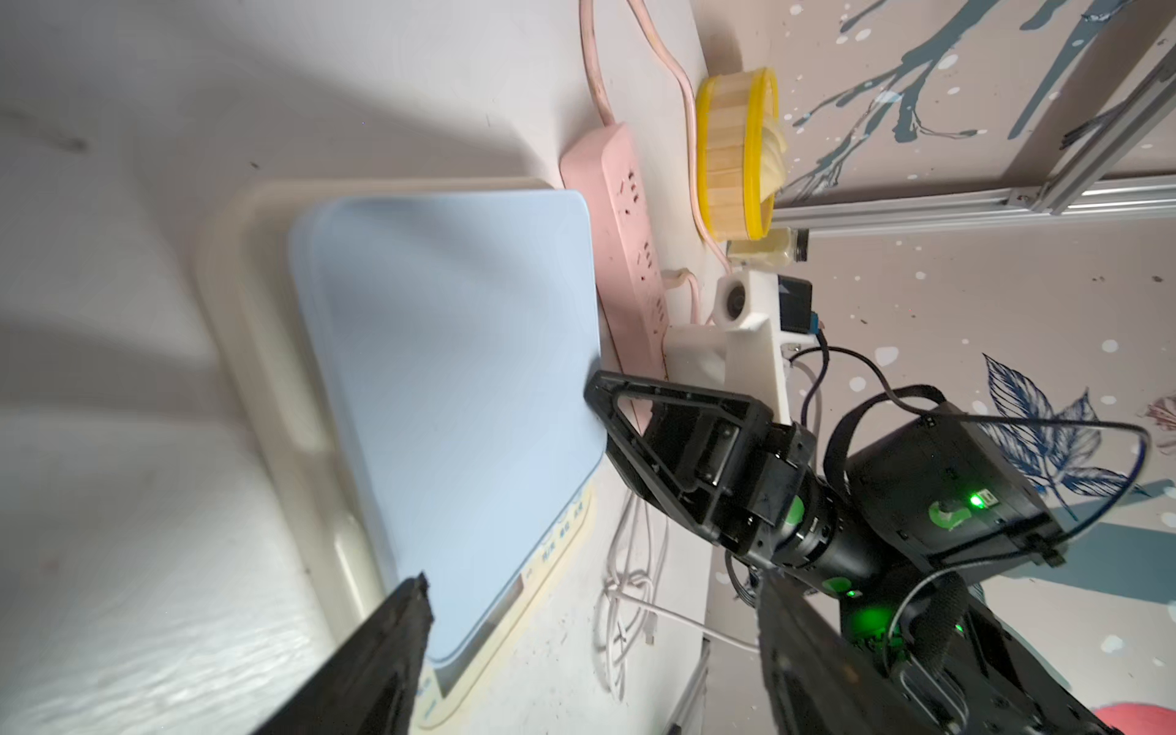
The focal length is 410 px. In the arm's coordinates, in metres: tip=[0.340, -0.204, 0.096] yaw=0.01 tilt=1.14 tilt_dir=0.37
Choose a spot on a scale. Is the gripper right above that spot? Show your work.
Scale: at (444, 381)
Where the gripper would land: (446, 544)
Gap right in the image ≈ 0.004 m
Gap up in the image ≈ 0.042 m
Image right, in the arm's axes = (cos(yaw), sin(yaw)) = (cos(0.01), sin(0.01)) = (1.000, 0.010)
Image up, in the arm's axes = (-sin(yaw), cos(yaw)) = (-0.010, 1.000)
Move = gap right × image right + gap up × image up = 0.004 × (1.000, 0.010) + 0.042 × (-0.010, 1.000) = (0.004, 0.042) m
Goal = tip + move = (0.340, -0.204) + (0.004, 0.042) = (0.344, -0.162) m
Distance to move = √(0.004² + 0.042²) = 0.042 m
Lined up (within 0.02 m)? 0.042 ≥ 0.02, so no
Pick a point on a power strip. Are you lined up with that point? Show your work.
Power strip: at (626, 216)
Where the gripper would land: (446, 544)
Gap right in the image ≈ 0.143 m
Gap up in the image ≈ 0.104 m
Image right, in the arm's axes = (cos(yaw), sin(yaw)) = (cos(0.01), sin(0.01)) = (1.000, 0.010)
Image up, in the arm's axes = (-sin(yaw), cos(yaw)) = (-0.010, 1.000)
Move = gap right × image right + gap up × image up = 0.143 × (1.000, 0.010) + 0.104 × (-0.010, 1.000) = (0.142, 0.105) m
Goal = tip + move = (0.340, -0.204) + (0.142, 0.105) = (0.482, -0.099) m
Distance to move = √(0.142² + 0.105²) = 0.177 m
Lined up (within 0.02 m)? 0.177 ≥ 0.02, so no
